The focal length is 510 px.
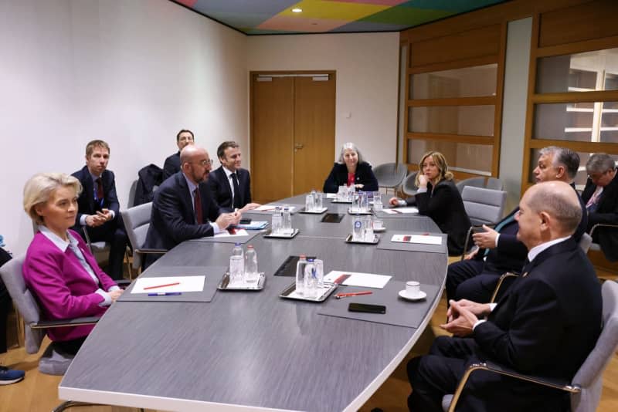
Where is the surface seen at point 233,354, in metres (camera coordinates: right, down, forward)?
(-0.25, 0.50, 1.72)

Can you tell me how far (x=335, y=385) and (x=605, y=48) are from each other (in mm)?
5361

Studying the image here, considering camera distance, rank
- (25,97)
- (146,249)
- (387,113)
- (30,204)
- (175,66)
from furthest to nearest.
(387,113)
(175,66)
(25,97)
(146,249)
(30,204)

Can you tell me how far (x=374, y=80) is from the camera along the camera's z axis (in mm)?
9078

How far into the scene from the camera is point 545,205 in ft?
6.42

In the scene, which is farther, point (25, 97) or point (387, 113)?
point (387, 113)

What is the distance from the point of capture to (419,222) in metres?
4.06

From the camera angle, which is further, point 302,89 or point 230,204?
point 302,89

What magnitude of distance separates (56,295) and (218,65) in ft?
21.6

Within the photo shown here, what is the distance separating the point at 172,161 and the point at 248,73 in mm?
3966

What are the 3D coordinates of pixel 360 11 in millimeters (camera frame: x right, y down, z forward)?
(728, -2753, 7254)

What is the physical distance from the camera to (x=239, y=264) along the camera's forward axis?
2.43 metres

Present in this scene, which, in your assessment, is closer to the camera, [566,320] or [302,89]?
[566,320]

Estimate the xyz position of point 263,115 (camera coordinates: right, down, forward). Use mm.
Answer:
(-874, -1726, 9734)

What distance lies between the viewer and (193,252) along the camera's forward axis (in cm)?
308

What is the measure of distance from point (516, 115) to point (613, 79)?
1385 millimetres

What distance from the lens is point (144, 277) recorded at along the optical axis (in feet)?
8.46

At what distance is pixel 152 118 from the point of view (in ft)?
21.4

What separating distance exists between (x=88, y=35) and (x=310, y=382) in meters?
5.02

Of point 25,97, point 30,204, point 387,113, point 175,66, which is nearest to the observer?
point 30,204

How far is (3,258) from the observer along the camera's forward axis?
372 cm

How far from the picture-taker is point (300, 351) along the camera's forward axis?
1.75 m

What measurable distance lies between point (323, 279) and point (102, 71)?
14.1 feet
